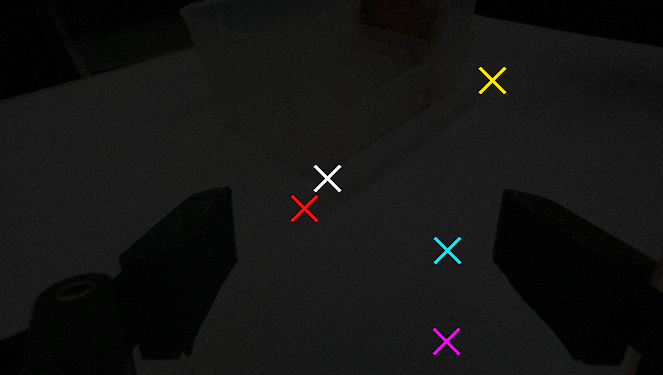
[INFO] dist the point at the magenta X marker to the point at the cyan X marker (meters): 0.055
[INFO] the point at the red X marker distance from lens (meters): 0.225
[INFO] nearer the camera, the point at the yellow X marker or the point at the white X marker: point at the white X marker
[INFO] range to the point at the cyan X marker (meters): 0.199
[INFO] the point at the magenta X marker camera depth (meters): 0.160
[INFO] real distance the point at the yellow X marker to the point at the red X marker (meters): 0.272
